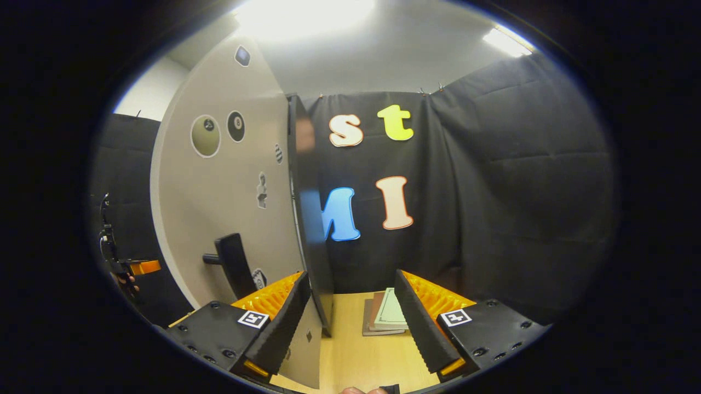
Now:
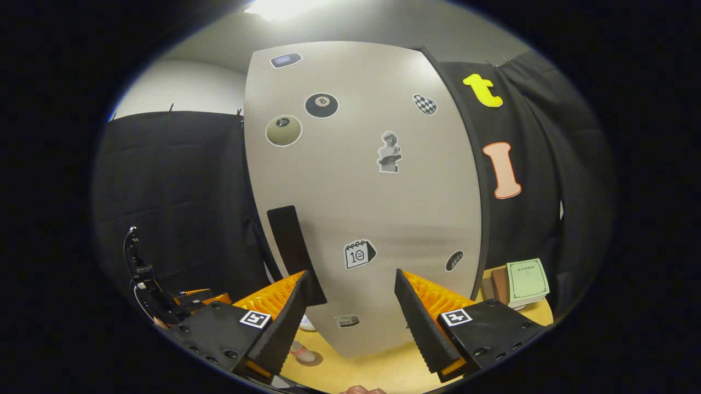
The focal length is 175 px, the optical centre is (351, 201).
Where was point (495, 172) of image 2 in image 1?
[385, 205]
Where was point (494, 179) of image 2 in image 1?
[382, 212]
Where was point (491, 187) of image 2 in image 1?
[373, 219]
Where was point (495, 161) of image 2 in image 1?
[386, 194]
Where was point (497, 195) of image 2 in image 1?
[385, 226]
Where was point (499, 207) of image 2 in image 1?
[387, 237]
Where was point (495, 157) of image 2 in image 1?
[387, 191]
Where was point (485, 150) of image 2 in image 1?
[377, 184]
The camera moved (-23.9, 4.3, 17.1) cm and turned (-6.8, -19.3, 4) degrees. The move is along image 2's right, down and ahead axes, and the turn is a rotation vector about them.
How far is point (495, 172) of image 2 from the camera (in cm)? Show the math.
In image 1: (385, 205)
Lens distortion: too large to triangulate
Estimated depth: about 62.9 cm
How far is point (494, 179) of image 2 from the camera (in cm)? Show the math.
In image 1: (382, 212)
Lens distortion: too large to triangulate
Estimated depth: about 63.4 cm
